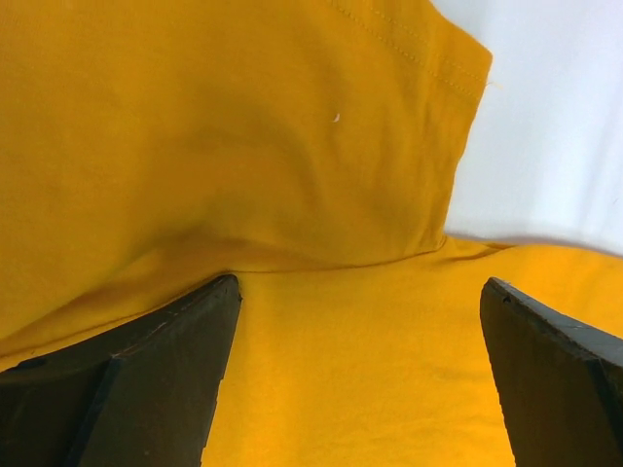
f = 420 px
<question>Need to know how much deeper the spot at <395, 227> is than the spot at <186, 20>. Answer in centimeters. Return JSON.</question>
<answer>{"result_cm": 4.0}</answer>
<question>The spot at <395, 227> is how far from the orange cloth @ <178, 146>? Answer in centimeters. Return JSON.</question>
<answer>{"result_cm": 8.5}</answer>
<question>is the orange cloth @ <178, 146> nearer to camera compared to the spot at <268, 408>
Return JSON.</question>
<answer>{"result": true}</answer>
<question>How far does the spot at <392, 204> lie from the point of view of this shot? Answer in centimeters. Return JSON.</question>
<answer>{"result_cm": 16.2}</answer>
<question>At what distance from the camera does the spot at <431, 261> appear? Answer in centimeters. Return JSON.</question>
<answer>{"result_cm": 17.9}</answer>
<question>how far is the spot at <431, 261> from the spot at <186, 20> in real life
Answer in centimeters. Return JSON.</question>
<answer>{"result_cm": 12.7}</answer>
<question>What's farther from the viewpoint: the spot at <267, 143> or the spot at <448, 310>? Return JSON.</question>
<answer>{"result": "spot at <448, 310>"}</answer>
<question>what is distance between the spot at <268, 408> and the spot at <448, 310>
Answer in centimeters. Return JSON.</question>
<answer>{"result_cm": 8.8}</answer>
